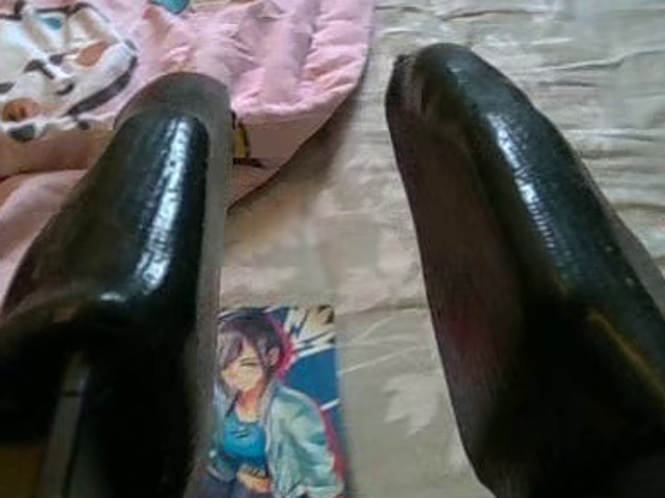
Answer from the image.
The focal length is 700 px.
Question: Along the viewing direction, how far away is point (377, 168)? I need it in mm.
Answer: 523

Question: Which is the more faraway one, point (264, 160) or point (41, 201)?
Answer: point (264, 160)

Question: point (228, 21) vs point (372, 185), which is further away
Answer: point (228, 21)

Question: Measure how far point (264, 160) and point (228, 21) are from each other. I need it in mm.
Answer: 181

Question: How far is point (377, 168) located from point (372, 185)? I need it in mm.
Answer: 18

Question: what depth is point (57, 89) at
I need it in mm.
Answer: 530

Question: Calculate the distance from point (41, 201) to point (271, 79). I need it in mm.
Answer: 208

